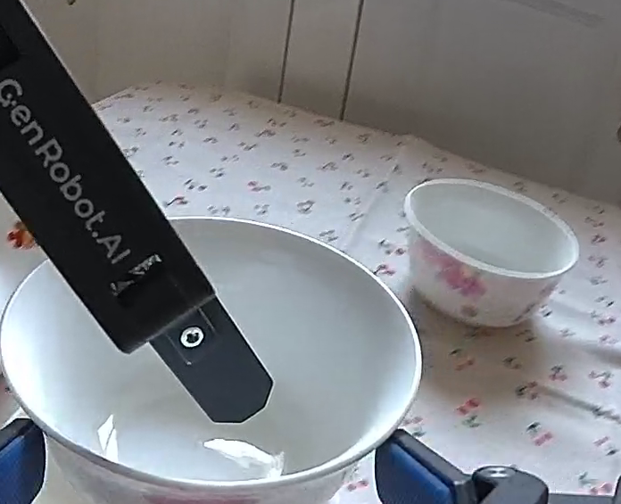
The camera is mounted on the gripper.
How far away does the surface at (x=396, y=478) sit from the point where this was shot, in centimeters? Number only.
Answer:
12.3
What's the z-distance of the surface at (x=487, y=346) from the camera, in centimeters? Number only.
Answer:
37.0
The surface at (x=509, y=53) and the cherry-print tablecloth at (x=547, y=382): which of them is farther from the lens?
Answer:
surface at (x=509, y=53)
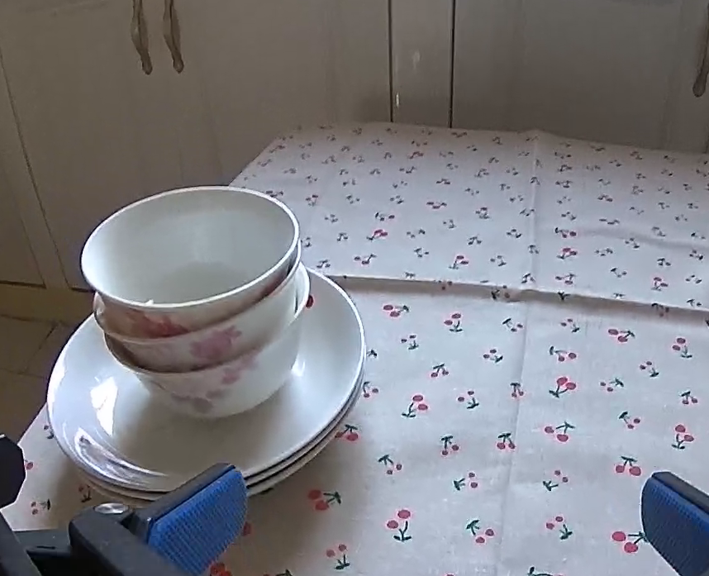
How far away does the white cabinets at (x=592, y=29) sit from the point where this was shot, in centimeters? Number only.
Answer:
72.6
What's the z-distance of the surface at (x=653, y=140) from the camera, in centimeters? Number only.
Answer:
78.9
The surface at (x=54, y=181) and the surface at (x=244, y=232): which of them is farther from the lens?
Answer:
surface at (x=54, y=181)
